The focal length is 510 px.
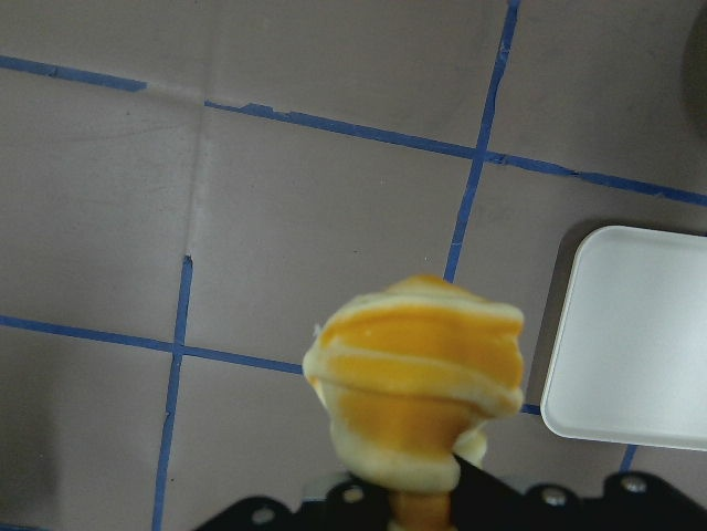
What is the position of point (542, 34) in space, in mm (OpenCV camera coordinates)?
(161, -198, 440)

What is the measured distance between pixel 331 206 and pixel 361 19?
160 mm

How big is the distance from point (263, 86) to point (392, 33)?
0.119 metres

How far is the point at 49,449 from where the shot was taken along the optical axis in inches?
20.74

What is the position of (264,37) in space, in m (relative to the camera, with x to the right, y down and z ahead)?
(-0.077, -0.193, 0.435)

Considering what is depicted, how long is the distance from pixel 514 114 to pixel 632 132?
0.110m

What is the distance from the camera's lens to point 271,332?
1.643 ft

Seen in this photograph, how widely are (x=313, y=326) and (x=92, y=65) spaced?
30.1cm

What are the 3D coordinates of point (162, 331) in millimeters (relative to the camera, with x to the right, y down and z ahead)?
(-187, 64, 498)

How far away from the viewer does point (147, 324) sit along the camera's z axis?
1.629ft

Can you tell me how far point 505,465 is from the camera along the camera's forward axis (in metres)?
0.541

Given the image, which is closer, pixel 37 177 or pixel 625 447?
pixel 37 177

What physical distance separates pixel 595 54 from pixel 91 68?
0.435m

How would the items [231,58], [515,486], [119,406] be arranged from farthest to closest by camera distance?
[119,406]
[231,58]
[515,486]

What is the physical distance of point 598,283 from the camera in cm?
49.3

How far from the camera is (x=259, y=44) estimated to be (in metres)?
0.436

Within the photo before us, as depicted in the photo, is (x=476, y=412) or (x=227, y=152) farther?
(x=227, y=152)

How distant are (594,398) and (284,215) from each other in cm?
36.2

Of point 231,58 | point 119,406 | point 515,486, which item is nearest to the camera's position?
point 515,486

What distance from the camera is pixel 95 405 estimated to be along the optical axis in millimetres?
516

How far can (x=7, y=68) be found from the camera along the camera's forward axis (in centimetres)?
43.7

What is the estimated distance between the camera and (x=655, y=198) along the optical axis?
476 mm
